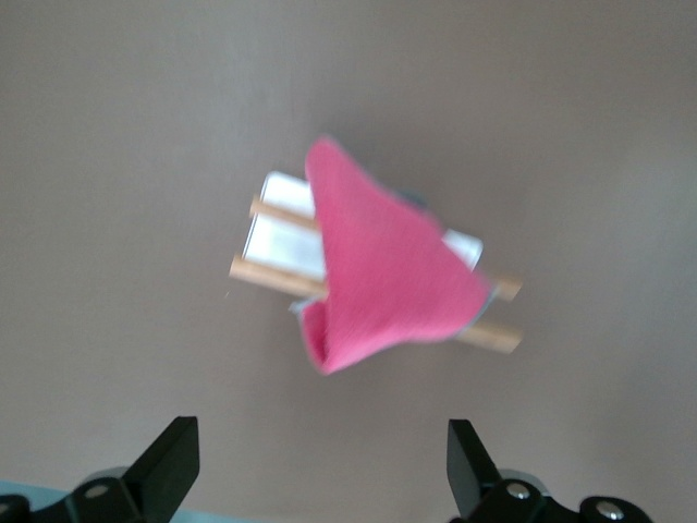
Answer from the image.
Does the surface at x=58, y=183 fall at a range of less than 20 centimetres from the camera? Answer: no
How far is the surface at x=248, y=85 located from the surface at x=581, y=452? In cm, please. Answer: approx 58.2 centimetres
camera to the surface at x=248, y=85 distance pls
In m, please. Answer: Around 0.394 metres.
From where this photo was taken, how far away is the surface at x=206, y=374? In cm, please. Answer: Maybe 44.2 centimetres.
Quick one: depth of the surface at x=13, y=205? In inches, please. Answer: About 15.2 inches from the camera.
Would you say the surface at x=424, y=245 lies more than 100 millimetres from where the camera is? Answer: yes
